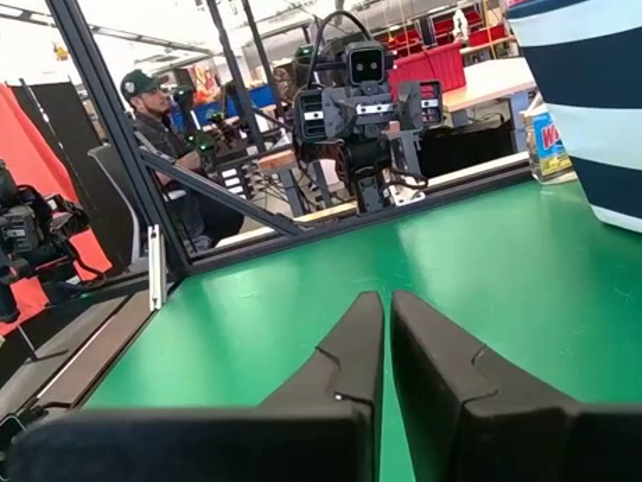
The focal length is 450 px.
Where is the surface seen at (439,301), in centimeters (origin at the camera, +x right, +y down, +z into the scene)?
(12.6, 6.4, 47.1)

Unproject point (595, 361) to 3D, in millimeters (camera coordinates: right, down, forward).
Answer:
(203, 89, 321)

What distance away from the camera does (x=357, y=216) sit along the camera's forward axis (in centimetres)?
77.7

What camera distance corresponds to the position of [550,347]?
0.350 m

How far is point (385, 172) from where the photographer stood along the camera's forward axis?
2.452 ft

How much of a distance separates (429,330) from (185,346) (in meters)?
0.522

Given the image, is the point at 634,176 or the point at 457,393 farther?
the point at 634,176

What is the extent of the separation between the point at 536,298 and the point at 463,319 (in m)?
0.073

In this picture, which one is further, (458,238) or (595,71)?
(458,238)

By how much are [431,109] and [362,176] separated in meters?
0.188

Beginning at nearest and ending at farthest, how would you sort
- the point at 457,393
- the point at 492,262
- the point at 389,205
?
the point at 457,393, the point at 492,262, the point at 389,205

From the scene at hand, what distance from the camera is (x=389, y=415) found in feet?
1.100

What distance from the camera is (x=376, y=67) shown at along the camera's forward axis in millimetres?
596

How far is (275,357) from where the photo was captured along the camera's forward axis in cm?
46.8

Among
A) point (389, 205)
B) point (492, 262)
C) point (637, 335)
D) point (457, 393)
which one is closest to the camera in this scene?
point (457, 393)

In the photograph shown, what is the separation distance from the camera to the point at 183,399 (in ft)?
1.470

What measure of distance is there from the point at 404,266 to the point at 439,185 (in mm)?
281

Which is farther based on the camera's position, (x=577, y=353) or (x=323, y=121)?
(x=323, y=121)

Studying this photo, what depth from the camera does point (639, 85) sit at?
1.160 ft

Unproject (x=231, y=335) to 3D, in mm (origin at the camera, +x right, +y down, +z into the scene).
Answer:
(-107, 113, 547)

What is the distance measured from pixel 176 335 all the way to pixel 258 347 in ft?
0.506

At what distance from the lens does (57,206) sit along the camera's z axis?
2.571ft

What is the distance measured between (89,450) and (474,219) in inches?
26.72
